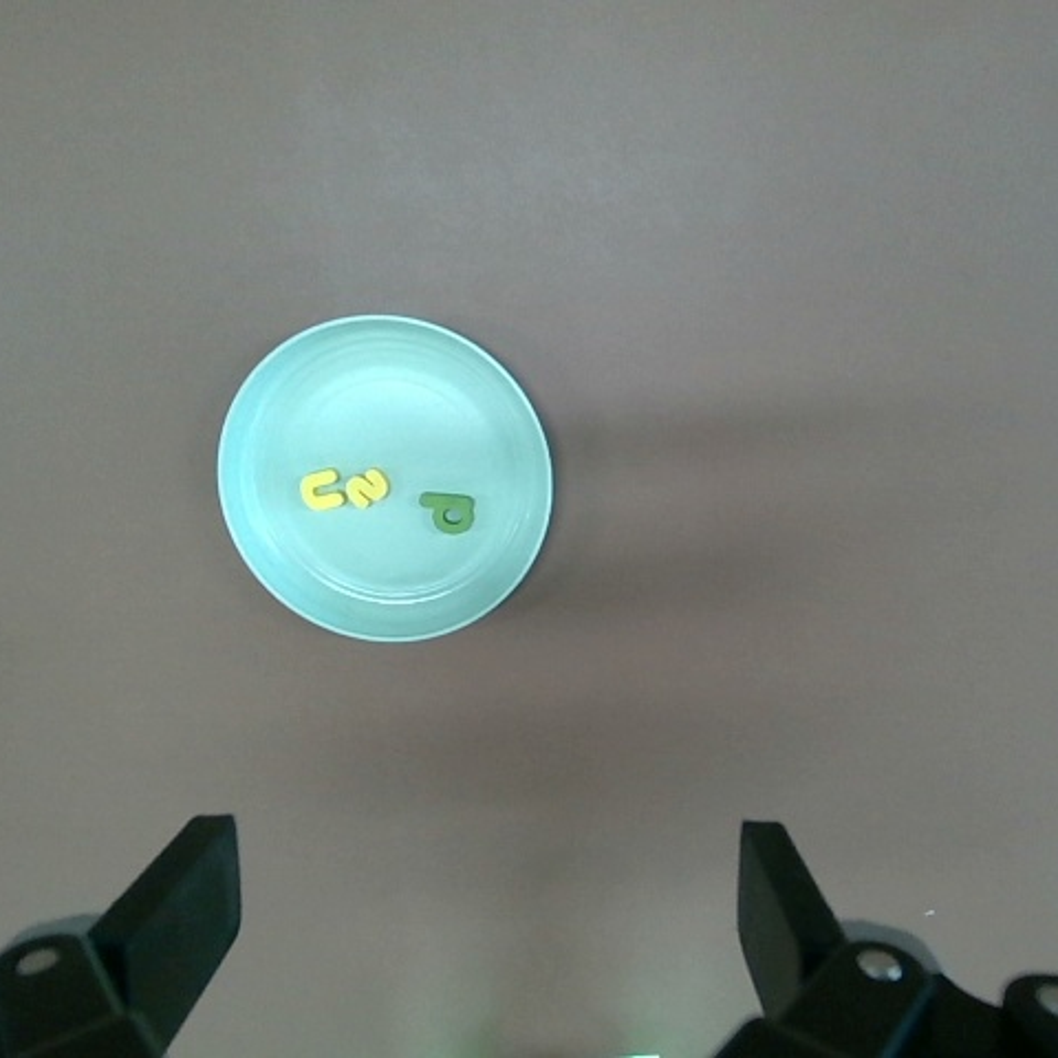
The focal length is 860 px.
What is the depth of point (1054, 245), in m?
0.493
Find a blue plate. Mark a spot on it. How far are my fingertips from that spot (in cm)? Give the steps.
Where the fingertips would meet: at (498, 842), depth ~ 16.4 cm
Blue plate: at (384, 472), depth ~ 52.6 cm
Forward = object depth - fingertip depth = 52.6 - 16.4 = 36.2 cm
Right of the fingertips ~ -9.4 cm
Down from the fingertips ~ -9.7 cm
Total distance = sqrt(forward**2 + right**2 + down**2) = sqrt(36.2**2 + (-9.4)**2 + (-9.7)**2) = 38.6 cm
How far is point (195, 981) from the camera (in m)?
0.132
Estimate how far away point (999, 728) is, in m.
0.571
